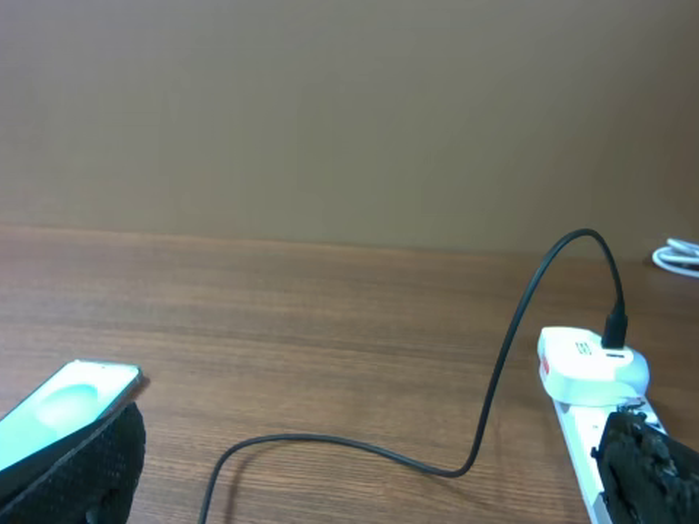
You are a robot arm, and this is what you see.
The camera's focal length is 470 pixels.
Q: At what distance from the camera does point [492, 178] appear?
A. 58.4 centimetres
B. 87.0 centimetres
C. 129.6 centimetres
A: A
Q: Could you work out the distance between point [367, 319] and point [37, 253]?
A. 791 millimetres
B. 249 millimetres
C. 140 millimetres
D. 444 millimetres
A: D
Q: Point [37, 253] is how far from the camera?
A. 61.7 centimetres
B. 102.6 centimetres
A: A
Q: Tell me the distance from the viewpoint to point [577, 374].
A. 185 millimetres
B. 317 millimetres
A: B
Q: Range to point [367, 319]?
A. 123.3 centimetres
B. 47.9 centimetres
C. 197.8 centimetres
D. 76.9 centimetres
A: B
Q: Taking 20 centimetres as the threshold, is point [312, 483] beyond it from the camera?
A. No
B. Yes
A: B
